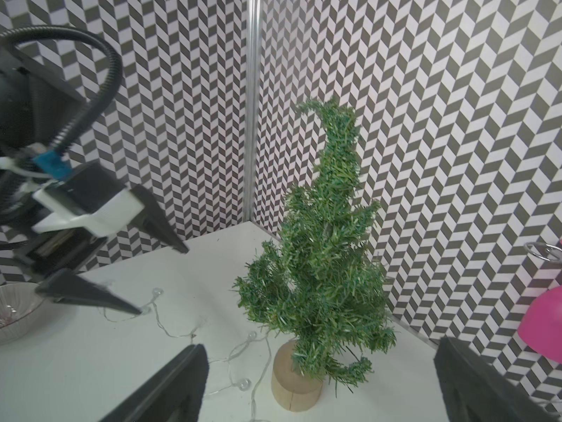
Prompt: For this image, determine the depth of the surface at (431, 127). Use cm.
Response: 45.6 centimeters

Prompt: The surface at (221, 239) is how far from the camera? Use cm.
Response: 83.1 centimeters

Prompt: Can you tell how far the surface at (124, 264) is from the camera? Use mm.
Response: 644 millimeters

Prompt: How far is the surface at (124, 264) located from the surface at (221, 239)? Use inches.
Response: 11.0 inches

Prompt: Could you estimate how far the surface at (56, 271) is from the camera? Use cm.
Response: 22.4 centimeters

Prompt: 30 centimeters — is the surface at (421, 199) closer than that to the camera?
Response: no

